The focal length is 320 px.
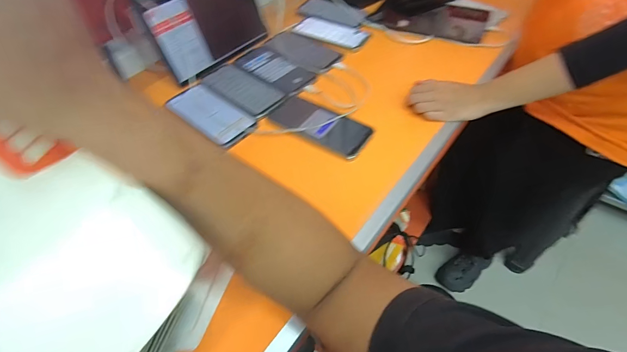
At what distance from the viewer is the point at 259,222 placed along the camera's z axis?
23.6 cm

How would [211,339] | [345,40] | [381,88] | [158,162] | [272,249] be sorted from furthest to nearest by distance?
[345,40]
[381,88]
[211,339]
[272,249]
[158,162]

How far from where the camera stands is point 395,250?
0.96 m

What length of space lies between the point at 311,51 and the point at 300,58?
33 millimetres

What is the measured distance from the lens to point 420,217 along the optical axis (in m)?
1.12

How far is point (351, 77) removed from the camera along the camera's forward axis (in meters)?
0.61

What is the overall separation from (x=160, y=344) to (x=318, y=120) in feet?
1.22

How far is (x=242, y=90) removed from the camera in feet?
1.94

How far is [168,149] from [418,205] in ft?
3.40

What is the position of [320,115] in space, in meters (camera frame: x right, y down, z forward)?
(0.012, -0.100, 0.538)

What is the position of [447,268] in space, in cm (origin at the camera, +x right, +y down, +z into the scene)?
(49.6, 34.1, 119.2)

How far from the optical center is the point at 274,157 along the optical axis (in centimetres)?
49.0

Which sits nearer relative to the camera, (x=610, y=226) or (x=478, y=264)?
(x=478, y=264)

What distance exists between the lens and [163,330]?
0.31 meters

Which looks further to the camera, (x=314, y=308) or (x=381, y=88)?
(x=381, y=88)

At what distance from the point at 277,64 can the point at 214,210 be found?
49.1 centimetres

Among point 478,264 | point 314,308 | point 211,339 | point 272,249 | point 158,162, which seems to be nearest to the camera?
point 158,162

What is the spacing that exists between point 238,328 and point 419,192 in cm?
94.2

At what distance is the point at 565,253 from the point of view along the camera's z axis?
139.5 cm

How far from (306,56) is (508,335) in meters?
0.57

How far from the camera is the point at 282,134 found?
0.52m

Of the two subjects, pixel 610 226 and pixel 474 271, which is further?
pixel 610 226

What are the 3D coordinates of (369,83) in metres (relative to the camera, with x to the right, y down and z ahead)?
(0.102, -0.168, 0.588)
